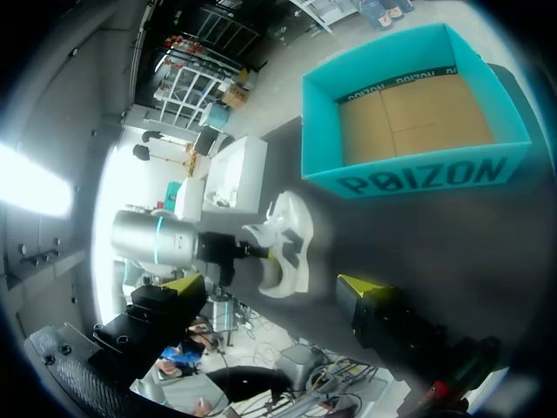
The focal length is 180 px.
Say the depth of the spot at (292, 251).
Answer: about 0.45 m
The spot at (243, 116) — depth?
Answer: about 2.88 m
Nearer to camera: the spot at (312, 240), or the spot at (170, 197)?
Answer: the spot at (312, 240)
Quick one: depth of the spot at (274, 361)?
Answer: about 1.40 m
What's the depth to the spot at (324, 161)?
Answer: about 0.37 m
